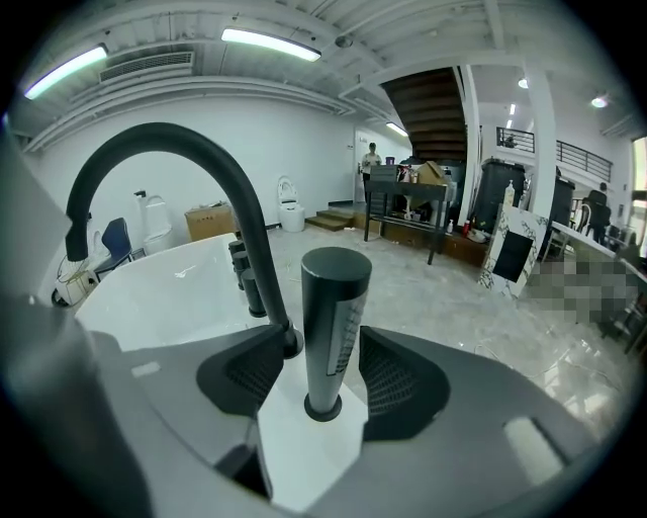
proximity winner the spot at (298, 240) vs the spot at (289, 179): spot at (298, 240)
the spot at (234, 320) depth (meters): 0.70
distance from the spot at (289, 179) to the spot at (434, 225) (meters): 2.66
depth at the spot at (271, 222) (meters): 2.93
